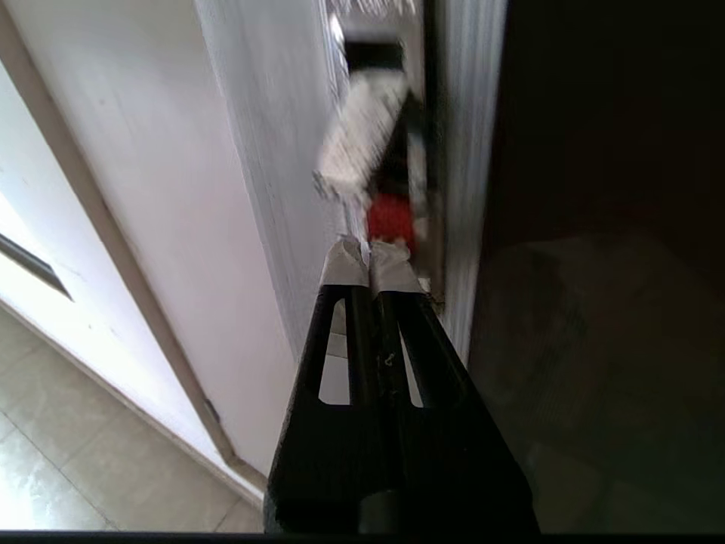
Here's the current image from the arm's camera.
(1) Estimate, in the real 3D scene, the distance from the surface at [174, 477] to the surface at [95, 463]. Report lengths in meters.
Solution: approx. 0.31 metres
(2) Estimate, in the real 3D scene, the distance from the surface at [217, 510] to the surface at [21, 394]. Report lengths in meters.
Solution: approx. 1.01 metres
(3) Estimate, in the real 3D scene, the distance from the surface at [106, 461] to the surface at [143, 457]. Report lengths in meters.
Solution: approx. 0.14 metres
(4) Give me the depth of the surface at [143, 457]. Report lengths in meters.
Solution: approx. 1.56 metres
